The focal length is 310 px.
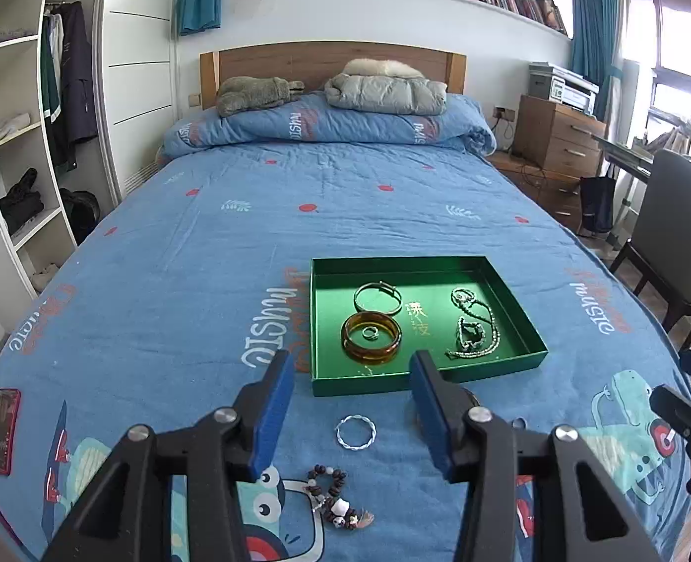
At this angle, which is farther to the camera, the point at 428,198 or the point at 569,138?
the point at 569,138

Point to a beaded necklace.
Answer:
(473, 334)

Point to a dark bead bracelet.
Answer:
(332, 493)

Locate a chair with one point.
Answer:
(674,245)

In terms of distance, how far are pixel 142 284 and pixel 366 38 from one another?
1711 millimetres

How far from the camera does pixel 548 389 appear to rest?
31.4 centimetres

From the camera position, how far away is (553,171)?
1444 mm

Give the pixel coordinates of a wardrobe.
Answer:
(25,141)

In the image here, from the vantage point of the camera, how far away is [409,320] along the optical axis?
1.352ft

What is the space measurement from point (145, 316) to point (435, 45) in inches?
75.79

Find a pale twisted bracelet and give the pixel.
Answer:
(355, 432)

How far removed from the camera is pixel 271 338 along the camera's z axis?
38.2 cm

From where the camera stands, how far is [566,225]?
5.426 ft

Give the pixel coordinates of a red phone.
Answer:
(3, 431)

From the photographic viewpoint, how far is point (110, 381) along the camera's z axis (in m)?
0.307

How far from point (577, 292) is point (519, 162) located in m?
1.388

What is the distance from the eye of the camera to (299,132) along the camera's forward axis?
3.892 ft

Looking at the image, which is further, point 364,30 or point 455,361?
point 364,30

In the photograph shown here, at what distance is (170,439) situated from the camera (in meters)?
0.069

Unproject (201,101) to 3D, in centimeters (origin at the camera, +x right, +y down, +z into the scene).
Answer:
(-91.1, -111.7, 150.6)

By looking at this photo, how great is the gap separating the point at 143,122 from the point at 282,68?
2.738ft

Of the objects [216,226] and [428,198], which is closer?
[216,226]

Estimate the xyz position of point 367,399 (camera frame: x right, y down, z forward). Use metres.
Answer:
(0.024, 0.131, 0.318)
